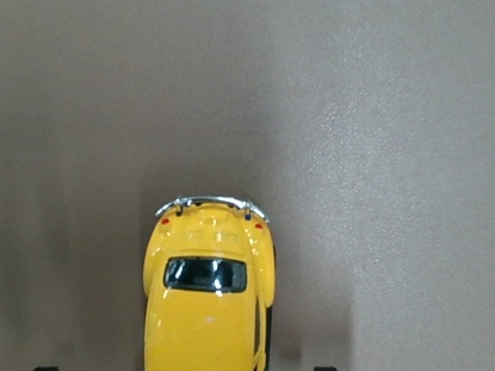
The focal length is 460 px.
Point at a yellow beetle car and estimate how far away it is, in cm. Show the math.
Location: (210, 253)
Opposite edges: (144, 338), (268, 343)
Size in pixels = √((268 − 144)² + (343 − 338)²) = 124 px
Real size ≈ 4.0 cm
Depth = focal length × real size ÷ size in pixels = 460 × 4.0 ÷ 124 = 14.8 cm
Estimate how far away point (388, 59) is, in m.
0.165
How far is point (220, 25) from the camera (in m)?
0.168
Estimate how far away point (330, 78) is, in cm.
16.7
